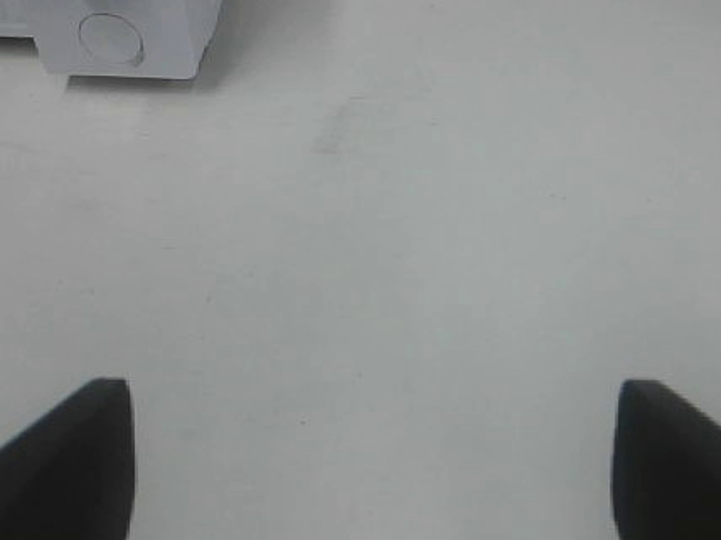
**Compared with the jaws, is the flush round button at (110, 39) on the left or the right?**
Left.

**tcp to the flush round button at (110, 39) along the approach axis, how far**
Approx. 40.4 cm.

